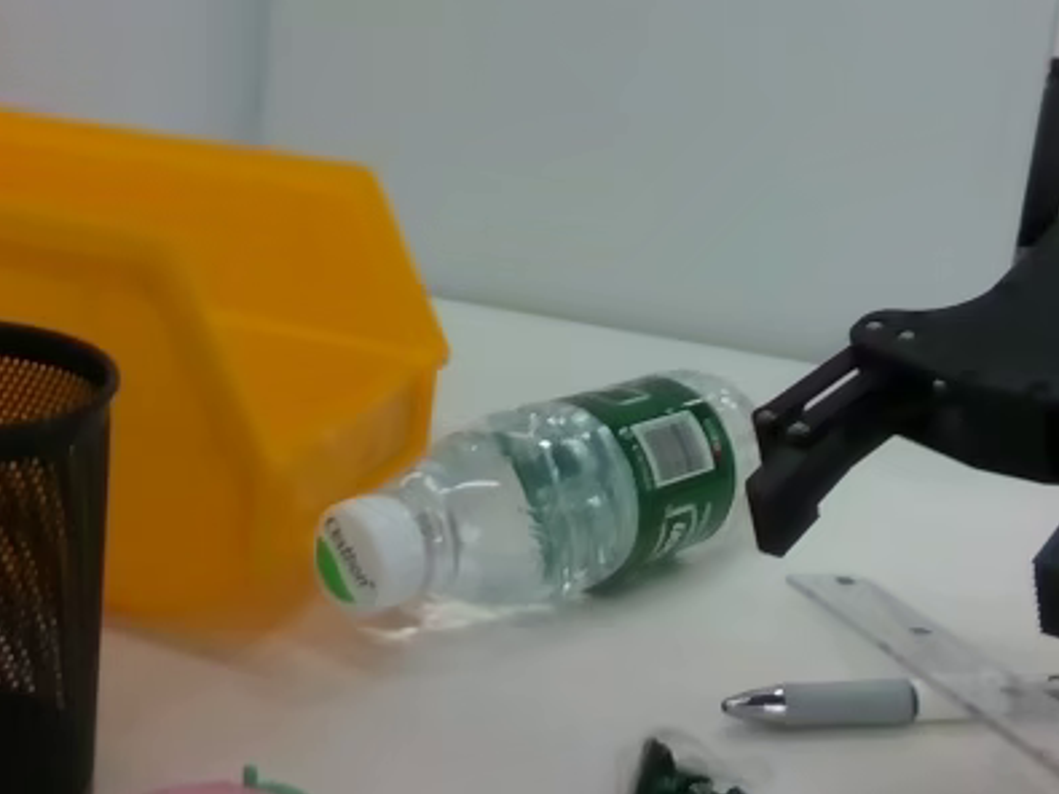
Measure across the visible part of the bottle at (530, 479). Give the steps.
Physical span ~ 6.1 cm
Opposite edges: (511, 408), (563, 603)
Span in the image = sqrt((563 - 511)**2 + (603 - 408)**2) = 202 px
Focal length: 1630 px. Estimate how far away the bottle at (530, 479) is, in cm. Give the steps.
Depth = focal length * physical span / span in the image = 1630 * 6.1 / 202 = 49.2 cm
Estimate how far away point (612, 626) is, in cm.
50.2
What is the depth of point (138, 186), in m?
0.58
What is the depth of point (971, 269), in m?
0.80
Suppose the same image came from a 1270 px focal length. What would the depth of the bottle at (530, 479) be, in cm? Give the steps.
Depth = focal length * physical span / span in the image = 1270 * 6.1 / 202 = 38.4 cm
